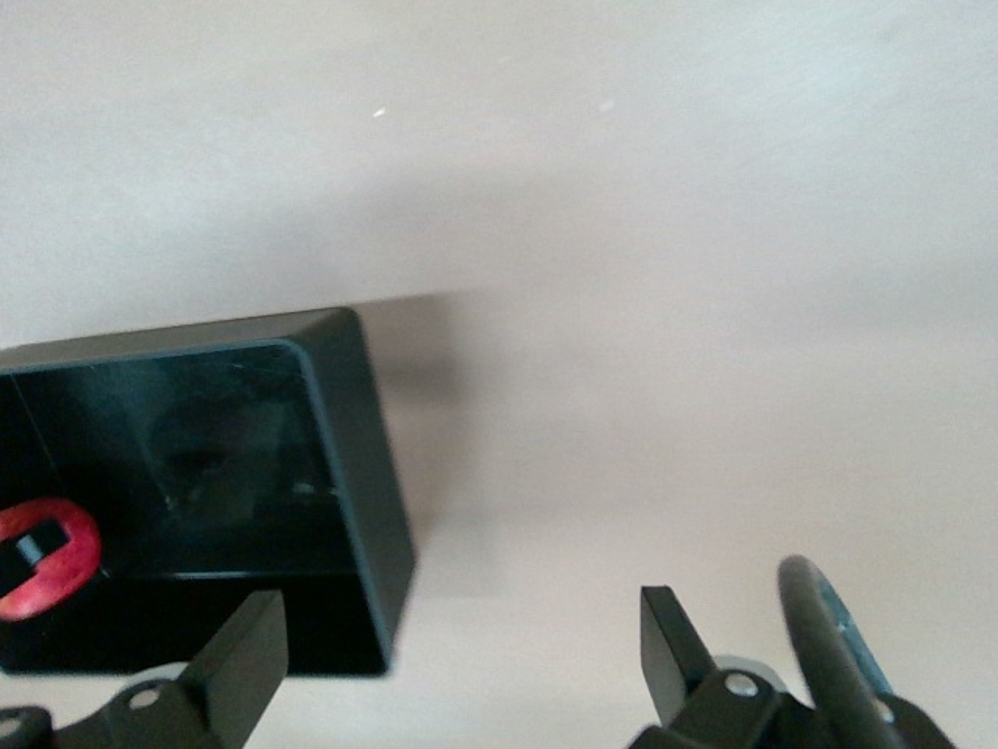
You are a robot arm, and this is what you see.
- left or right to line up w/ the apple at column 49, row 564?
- Left
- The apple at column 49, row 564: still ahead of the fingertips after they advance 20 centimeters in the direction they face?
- Yes
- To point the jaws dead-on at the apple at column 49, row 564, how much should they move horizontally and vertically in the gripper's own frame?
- Left: 30.8 centimeters, down: 10.2 centimeters
